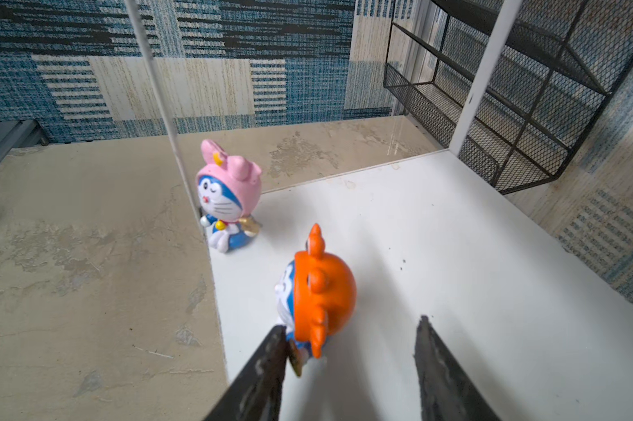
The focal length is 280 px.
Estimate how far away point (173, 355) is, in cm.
24.9
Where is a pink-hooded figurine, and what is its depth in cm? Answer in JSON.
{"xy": [229, 176], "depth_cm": 12.1}
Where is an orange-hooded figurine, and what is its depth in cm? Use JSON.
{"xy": [317, 287], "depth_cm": 8.6}
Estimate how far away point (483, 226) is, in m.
0.180
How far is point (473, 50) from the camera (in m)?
0.520
